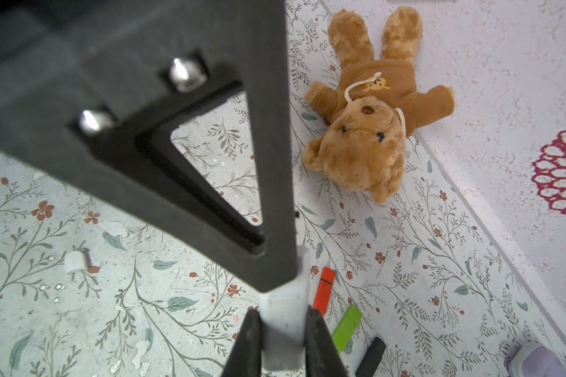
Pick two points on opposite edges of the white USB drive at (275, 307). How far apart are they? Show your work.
Real span ≈ 2.0 cm
Opposite edges: (258, 307), (308, 309)
Apparent span = √((308 - 258)² + (309 - 307)²) = 50 px
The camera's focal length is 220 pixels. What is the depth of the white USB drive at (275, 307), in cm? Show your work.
Depth = focal length × real span / apparent span = 220 × 2.0 / 50 = 8.8 cm
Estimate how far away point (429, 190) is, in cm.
42.0
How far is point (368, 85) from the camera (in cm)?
34.1
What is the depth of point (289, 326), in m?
0.091
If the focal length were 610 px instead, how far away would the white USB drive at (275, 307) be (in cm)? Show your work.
Depth = focal length × real span / apparent span = 610 × 2.0 / 50 = 24.4 cm
